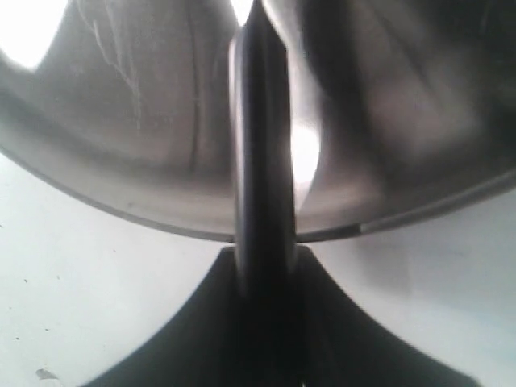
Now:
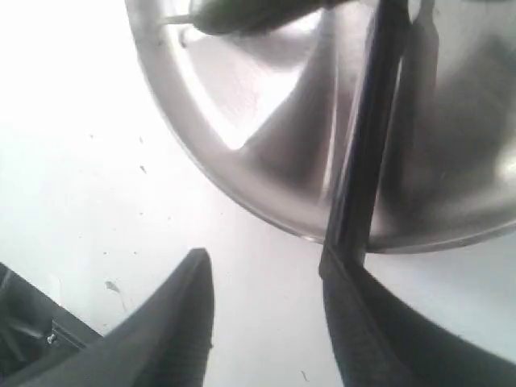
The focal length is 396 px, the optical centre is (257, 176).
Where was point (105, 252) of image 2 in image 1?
[16, 337]
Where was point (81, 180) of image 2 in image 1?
out of view
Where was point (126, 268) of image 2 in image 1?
[48, 349]
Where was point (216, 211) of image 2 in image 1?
[109, 249]
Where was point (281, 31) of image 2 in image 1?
out of view
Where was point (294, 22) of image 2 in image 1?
out of view
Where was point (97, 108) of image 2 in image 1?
out of view
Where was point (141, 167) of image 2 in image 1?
out of view
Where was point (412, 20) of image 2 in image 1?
out of view
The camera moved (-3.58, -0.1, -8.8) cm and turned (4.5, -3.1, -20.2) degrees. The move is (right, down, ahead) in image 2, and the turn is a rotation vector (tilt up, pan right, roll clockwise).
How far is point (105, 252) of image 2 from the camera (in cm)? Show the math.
Match in image 1: (16, 337)
Lens distortion: small
With the camera's turn undone = (16, 337) rotated by (-4.5, 3.1, 20.2) degrees = (-7, 277)
Parallax in x = -7 - 105 = -112 px
Pixels from centre = -7 - 257 = -264 px
Depth = (focal length * move right - pixels from centre * move ahead) / parallax = (396 * (-3.58) - (-264) * (-8.8)) / (-112) = (-1417.68 - 2323.2) / (-112) = -3740.88 / (-112) = 33.4 cm
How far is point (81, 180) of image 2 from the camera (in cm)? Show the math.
Match in image 1: out of view, so can't triangulate
Depth by eye: about 33.3 cm
